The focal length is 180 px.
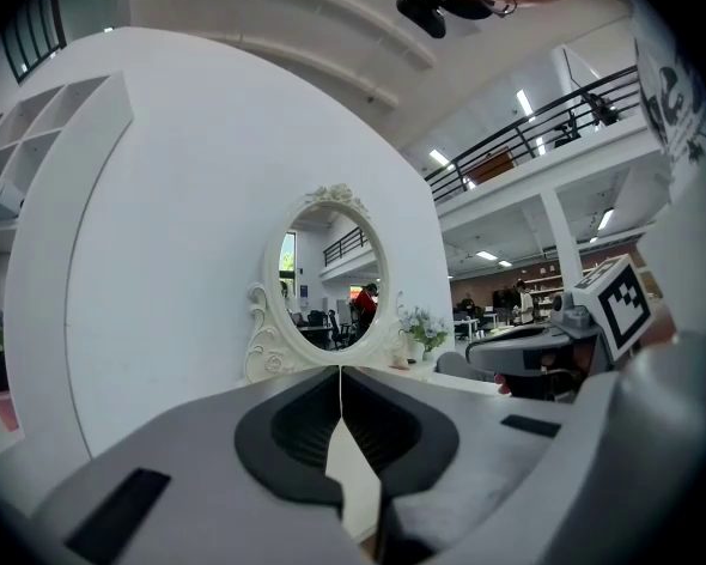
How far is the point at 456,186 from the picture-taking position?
9.931 feet

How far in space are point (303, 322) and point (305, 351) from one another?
0.10 metres

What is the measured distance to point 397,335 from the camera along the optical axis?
30.32 inches

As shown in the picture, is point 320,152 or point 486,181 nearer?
point 320,152

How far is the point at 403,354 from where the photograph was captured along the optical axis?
73.9 cm

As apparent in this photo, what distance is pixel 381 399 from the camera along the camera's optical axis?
71 mm

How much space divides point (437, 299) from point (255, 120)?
134.4 cm

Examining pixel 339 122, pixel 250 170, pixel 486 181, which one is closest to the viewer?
pixel 250 170

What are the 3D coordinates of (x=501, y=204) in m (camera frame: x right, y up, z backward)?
(2.308, 1.187, -2.236)

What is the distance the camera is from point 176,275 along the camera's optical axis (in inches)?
15.41

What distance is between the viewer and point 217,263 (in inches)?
18.13

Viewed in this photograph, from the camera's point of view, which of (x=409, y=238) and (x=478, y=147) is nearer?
(x=409, y=238)

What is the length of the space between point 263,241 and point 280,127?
599mm

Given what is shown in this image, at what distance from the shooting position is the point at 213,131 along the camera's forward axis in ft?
1.56

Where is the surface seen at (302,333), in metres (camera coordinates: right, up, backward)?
(-0.167, -0.170, -0.572)

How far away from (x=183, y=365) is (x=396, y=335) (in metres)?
0.78

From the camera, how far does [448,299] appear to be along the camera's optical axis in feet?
3.73

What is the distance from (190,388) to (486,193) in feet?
12.11

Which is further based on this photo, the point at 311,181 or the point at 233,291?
the point at 311,181

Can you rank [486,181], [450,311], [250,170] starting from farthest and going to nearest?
[486,181] > [450,311] > [250,170]

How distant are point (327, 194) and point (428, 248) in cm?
73.9

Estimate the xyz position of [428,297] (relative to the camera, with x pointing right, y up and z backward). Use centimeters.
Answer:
(43.0, -8.5, -98.7)

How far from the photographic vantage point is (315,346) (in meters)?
0.57
